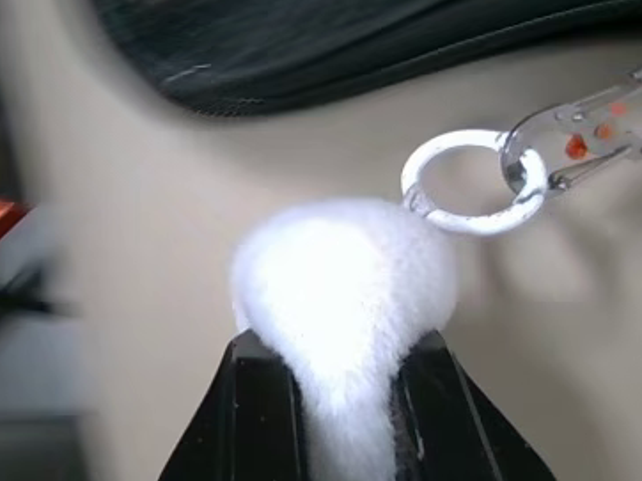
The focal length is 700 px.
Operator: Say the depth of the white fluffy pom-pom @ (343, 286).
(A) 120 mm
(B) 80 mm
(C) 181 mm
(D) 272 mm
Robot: B
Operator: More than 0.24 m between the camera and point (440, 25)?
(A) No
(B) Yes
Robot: A
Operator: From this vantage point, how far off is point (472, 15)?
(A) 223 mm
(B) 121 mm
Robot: B
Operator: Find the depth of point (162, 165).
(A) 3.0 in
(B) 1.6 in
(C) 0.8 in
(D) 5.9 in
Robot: D
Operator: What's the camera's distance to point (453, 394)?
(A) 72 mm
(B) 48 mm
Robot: A
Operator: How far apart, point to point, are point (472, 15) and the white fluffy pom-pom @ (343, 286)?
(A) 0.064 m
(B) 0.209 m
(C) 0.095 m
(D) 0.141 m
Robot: A
